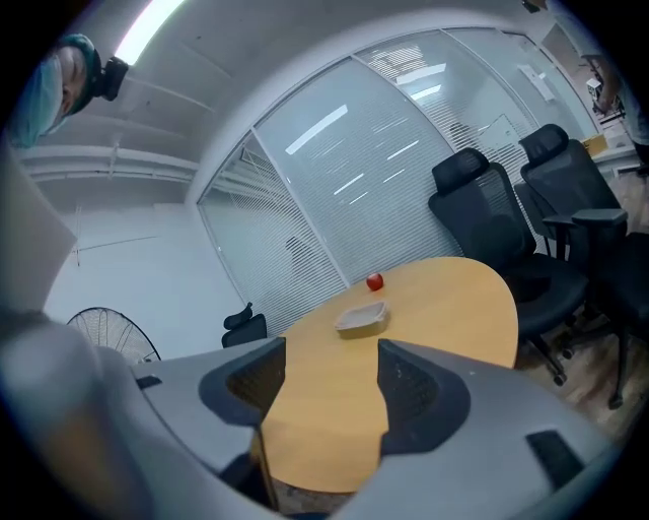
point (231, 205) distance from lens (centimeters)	136.4
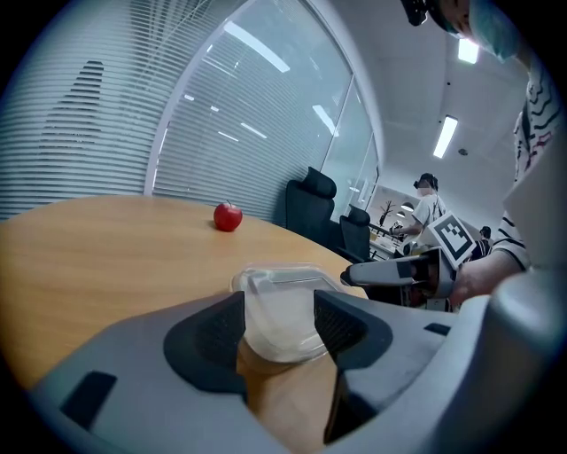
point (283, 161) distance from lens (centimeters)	84.8
